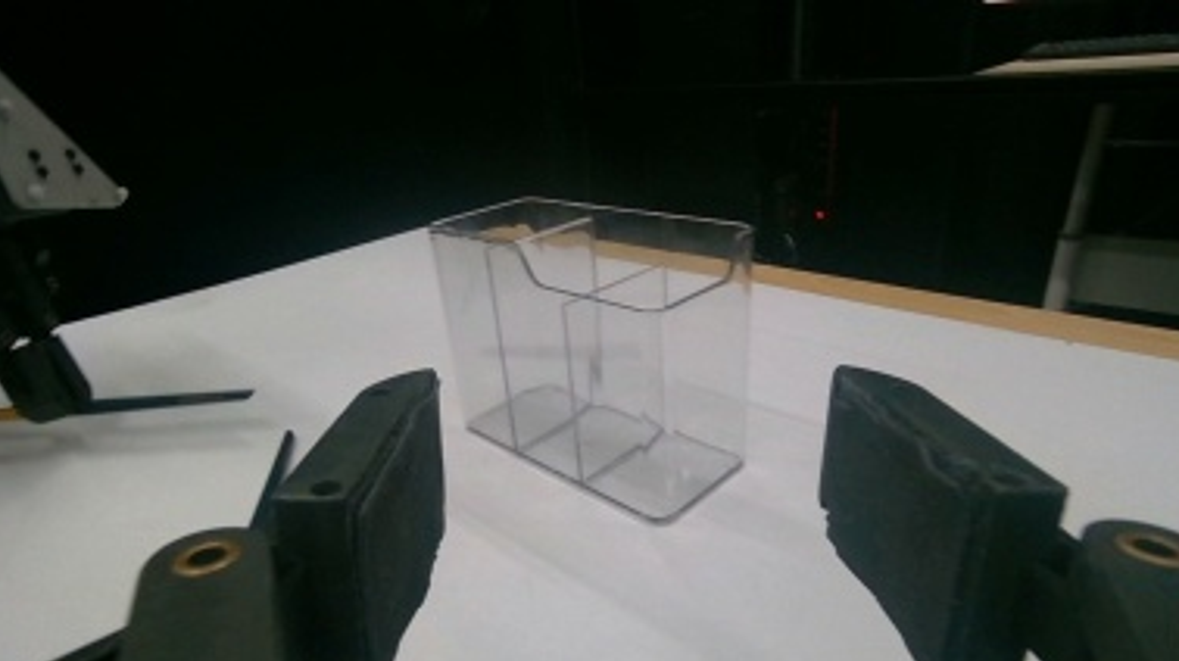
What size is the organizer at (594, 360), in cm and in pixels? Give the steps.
Physical span ≈ 12.1 cm
Opposite edges: (581, 484), (593, 207)
Apparent span = √((593 − 581)² + (484 − 207)²) = 277 px
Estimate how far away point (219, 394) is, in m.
0.366
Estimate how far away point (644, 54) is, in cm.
165.3
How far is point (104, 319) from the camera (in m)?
0.541
